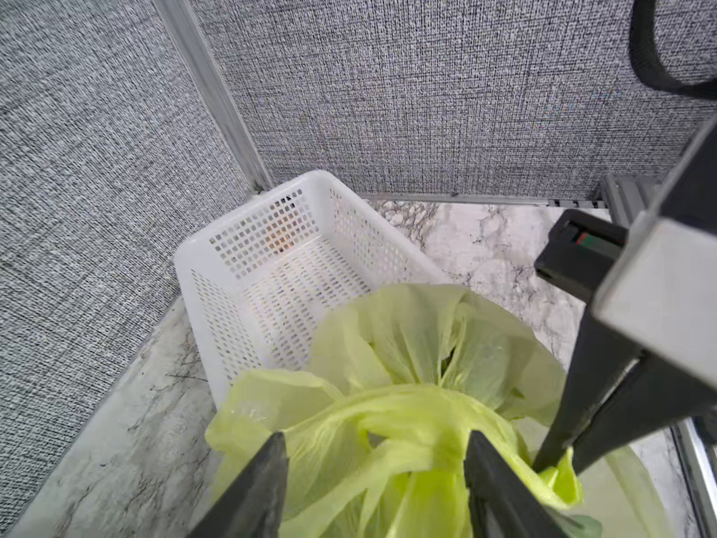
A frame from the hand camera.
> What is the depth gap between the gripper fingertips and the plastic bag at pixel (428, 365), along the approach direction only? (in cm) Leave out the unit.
6.6
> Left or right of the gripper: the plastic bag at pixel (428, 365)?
right
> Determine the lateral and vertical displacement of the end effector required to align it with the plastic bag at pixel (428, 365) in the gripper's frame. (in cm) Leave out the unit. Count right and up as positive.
[3.3, -3.1]
